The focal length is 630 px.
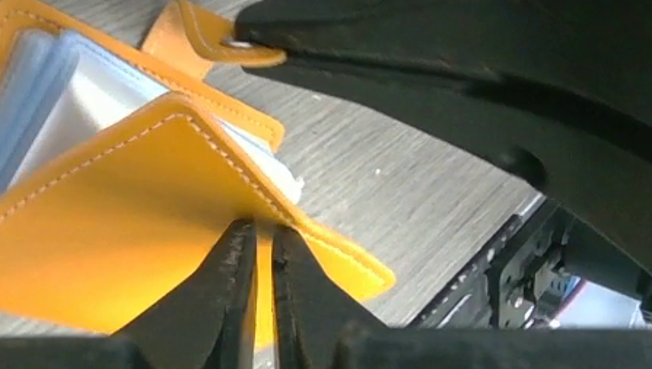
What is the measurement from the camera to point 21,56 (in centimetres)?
14.0

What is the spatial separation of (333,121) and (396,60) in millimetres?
116

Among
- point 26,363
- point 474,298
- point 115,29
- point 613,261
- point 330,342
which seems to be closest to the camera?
point 26,363

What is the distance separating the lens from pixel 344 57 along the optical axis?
138 mm

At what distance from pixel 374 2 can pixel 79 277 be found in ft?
0.30

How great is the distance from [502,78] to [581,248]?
366 millimetres

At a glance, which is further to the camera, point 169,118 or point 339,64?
point 339,64

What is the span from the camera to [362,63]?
0.14 m

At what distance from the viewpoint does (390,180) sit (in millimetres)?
288

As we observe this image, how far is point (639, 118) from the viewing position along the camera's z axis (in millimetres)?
94

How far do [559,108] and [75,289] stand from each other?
111 mm

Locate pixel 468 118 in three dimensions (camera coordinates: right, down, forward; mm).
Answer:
(27, -13, 124)

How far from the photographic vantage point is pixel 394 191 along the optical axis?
0.29 metres

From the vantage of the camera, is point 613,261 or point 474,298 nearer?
point 474,298

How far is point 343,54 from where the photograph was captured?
0.447ft

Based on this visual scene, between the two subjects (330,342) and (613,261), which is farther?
(613,261)

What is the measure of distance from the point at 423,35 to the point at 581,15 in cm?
3.2

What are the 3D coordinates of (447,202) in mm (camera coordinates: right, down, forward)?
(62, 9, 337)

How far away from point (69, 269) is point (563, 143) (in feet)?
0.35

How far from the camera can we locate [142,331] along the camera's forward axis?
0.262 ft

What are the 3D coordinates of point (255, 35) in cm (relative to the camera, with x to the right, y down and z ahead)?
(-1.7, -3.6, 14.9)

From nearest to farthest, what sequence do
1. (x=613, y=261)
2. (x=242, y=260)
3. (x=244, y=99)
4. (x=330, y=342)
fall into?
1. (x=330, y=342)
2. (x=242, y=260)
3. (x=244, y=99)
4. (x=613, y=261)

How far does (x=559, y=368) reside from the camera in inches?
1.36
